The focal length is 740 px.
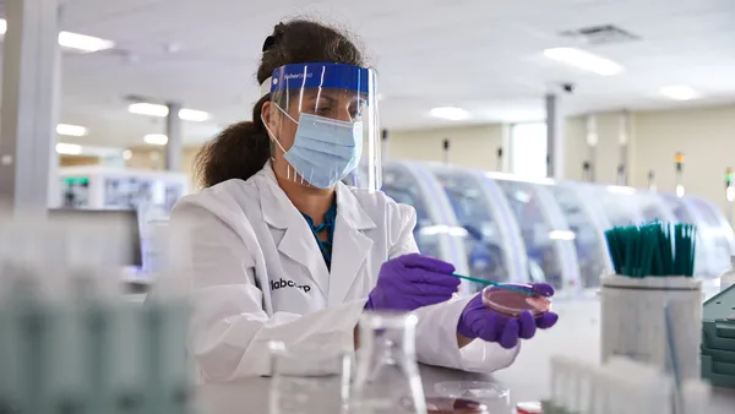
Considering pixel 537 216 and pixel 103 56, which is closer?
pixel 537 216

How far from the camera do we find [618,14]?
5633 millimetres

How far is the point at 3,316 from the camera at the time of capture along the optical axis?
431 mm

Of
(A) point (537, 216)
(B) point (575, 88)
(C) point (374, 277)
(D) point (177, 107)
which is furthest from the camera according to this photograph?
(D) point (177, 107)

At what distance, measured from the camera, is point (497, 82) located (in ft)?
27.9

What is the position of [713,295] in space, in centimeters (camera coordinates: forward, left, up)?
(139, -65, -17)

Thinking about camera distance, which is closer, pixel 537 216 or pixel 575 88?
pixel 537 216

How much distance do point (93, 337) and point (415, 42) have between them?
253 inches

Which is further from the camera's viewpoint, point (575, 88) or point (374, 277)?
point (575, 88)

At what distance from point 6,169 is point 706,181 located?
348 inches

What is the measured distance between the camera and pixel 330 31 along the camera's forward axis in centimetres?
175

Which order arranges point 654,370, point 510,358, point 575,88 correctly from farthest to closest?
point 575,88
point 510,358
point 654,370

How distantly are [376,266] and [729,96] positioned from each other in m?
8.61

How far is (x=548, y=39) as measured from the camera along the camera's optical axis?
6473mm

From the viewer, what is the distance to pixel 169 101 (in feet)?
33.4

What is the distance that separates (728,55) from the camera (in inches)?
275

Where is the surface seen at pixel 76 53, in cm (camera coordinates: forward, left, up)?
(738, 291, 154)

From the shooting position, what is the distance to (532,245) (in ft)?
16.7

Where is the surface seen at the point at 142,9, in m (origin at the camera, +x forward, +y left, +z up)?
(5.84, 1.78, 1.57)

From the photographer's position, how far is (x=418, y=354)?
1.36 m

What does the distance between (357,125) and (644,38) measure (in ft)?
17.8

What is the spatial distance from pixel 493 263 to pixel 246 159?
307cm

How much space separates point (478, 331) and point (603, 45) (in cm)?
606
